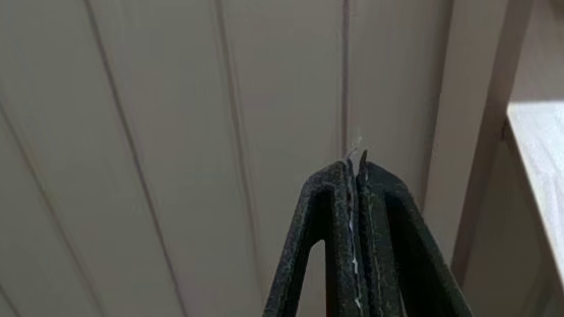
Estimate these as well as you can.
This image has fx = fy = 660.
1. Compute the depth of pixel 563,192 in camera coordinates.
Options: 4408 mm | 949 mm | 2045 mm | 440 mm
440 mm
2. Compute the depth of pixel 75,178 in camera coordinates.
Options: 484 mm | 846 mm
846 mm
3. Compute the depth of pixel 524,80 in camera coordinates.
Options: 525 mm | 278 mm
525 mm
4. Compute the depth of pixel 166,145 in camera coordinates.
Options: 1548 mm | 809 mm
809 mm
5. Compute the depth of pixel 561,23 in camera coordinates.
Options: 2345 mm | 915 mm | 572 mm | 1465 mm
572 mm
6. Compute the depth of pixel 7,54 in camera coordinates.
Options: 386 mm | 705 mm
705 mm
